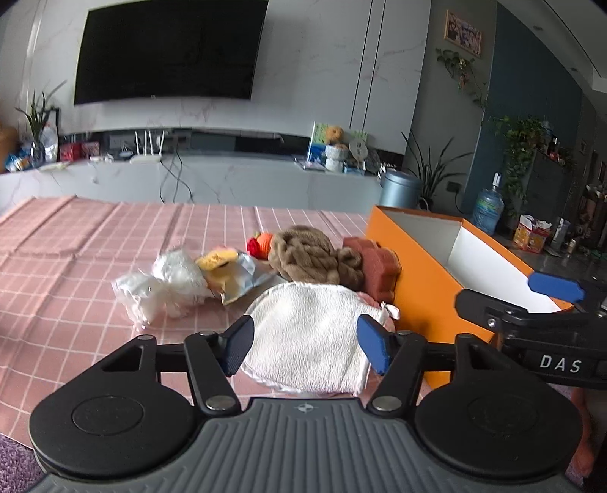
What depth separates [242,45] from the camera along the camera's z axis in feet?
4.26

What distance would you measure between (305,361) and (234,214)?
44.6cm

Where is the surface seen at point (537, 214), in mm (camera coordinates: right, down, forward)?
(2415, -402, 2181)

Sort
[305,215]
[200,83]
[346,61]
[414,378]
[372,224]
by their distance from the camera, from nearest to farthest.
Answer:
[414,378]
[372,224]
[305,215]
[200,83]
[346,61]

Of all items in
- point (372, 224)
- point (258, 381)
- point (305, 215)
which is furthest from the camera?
point (305, 215)

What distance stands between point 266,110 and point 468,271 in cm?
158.9

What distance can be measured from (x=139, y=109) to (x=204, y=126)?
1.546ft

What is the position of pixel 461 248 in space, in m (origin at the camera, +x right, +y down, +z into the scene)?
(0.306, -0.008, 0.494)

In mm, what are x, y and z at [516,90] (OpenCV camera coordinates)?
(2050, -1578, 1808)

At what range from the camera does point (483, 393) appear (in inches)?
2.17

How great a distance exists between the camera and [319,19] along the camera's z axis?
137.0cm

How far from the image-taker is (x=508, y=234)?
2.28m

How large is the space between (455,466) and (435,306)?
0.27 metres

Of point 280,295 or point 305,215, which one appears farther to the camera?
point 305,215

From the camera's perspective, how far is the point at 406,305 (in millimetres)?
336

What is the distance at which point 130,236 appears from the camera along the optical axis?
0.46m

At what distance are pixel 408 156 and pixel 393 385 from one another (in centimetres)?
220.2

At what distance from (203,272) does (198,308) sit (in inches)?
1.83

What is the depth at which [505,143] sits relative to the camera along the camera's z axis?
2039mm

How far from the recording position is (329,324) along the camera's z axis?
0.903 feet

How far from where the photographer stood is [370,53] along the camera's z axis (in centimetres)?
154.7

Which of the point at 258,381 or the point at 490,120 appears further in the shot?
the point at 490,120
